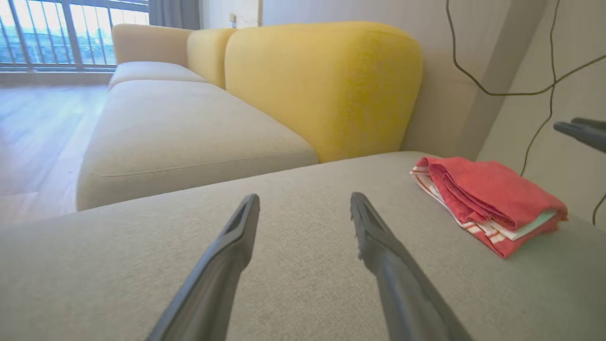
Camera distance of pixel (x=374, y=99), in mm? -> The distance between the lens and pixel (x=374, y=99) is 653 mm.
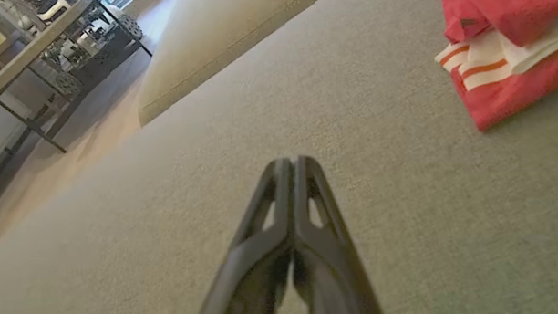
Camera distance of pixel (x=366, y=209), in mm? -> The distance between the lens and pixel (x=366, y=209) is 219 mm.
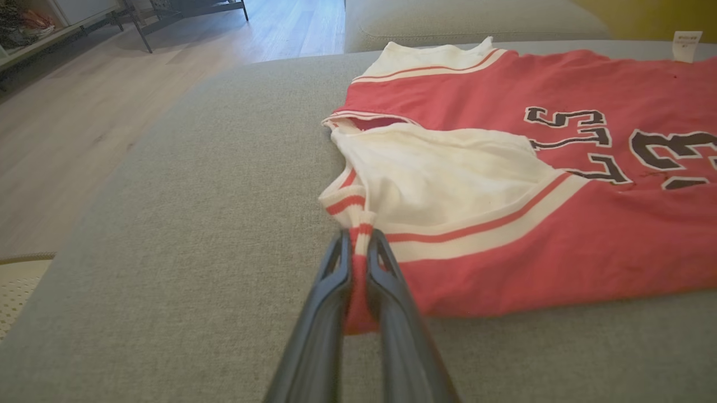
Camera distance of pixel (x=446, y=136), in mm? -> The distance between the lens and pixel (x=446, y=136) is 180 mm.
